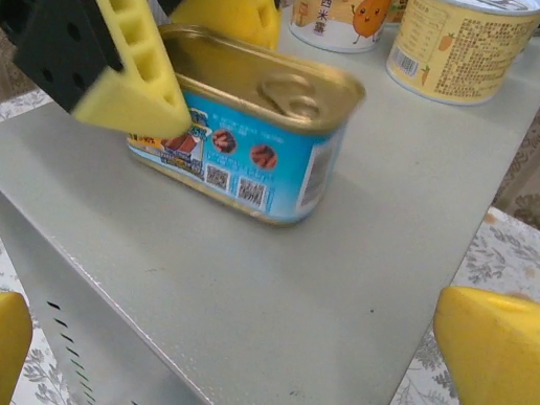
The tin at 270,112: nearer than 12 cm to the end effector's fingertips?
yes
Along the gripper's pointing direction, how far is the fingertip plane from the yellow can at 468,23? I need it in cm. No need to be exact.
approx. 17 cm
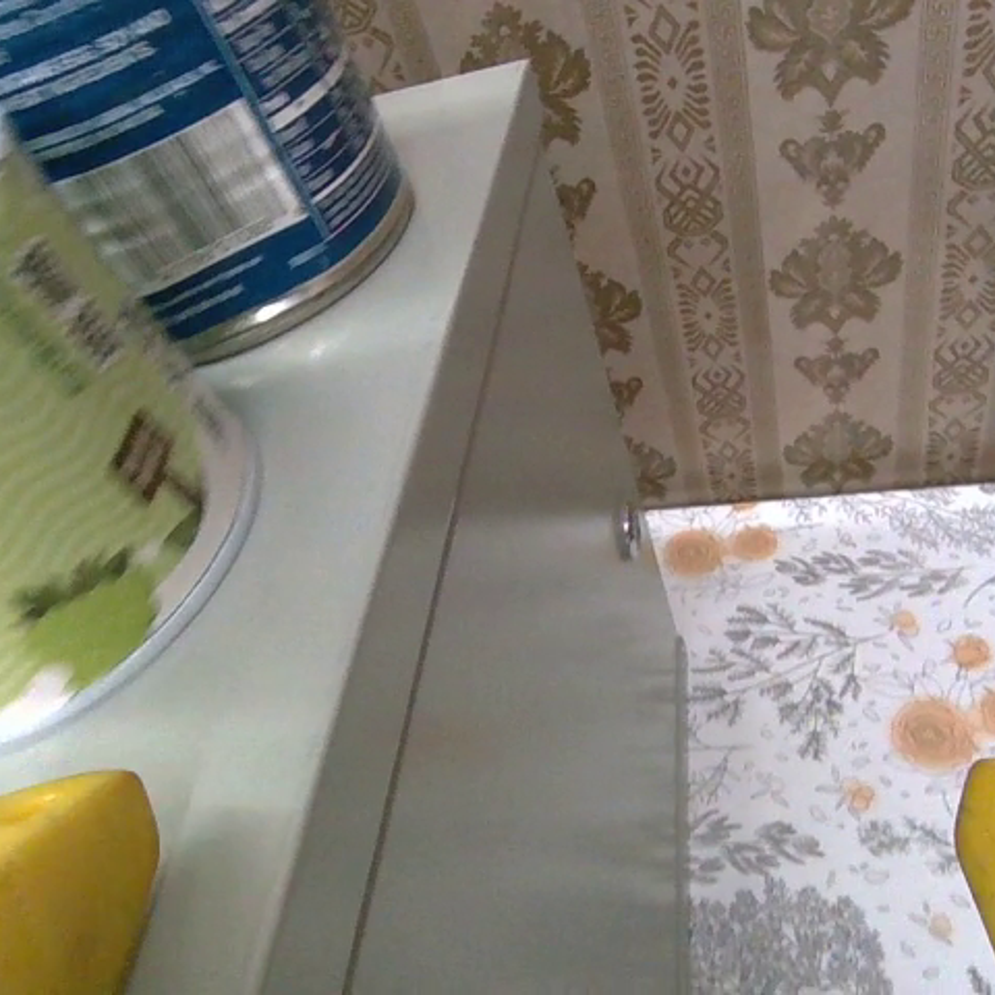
The can at 206,133: nearer than 29 cm to the end effector's fingertips?
yes
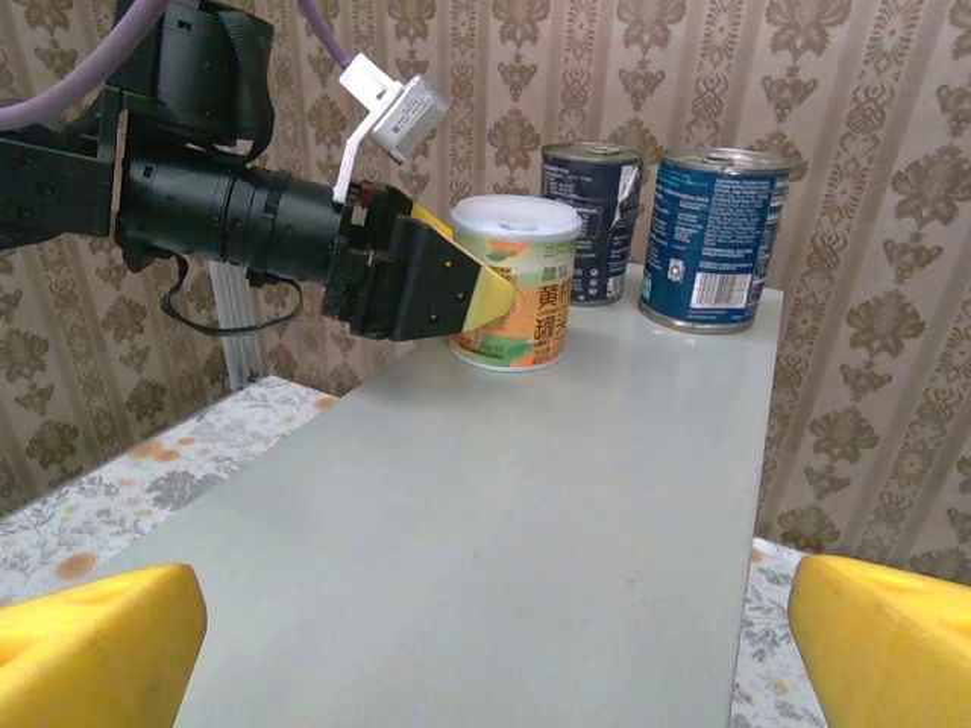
The can at 719,197: nearer than 10 cm to the end effector's fingertips?
no
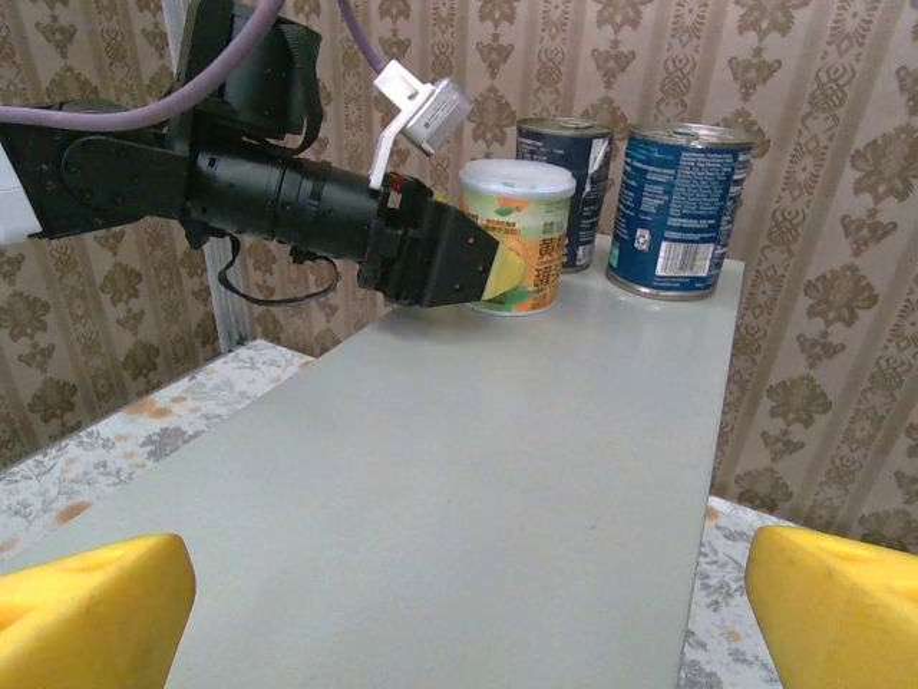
The can at 686,171: nearer than 60 cm to the end effector's fingertips?
yes
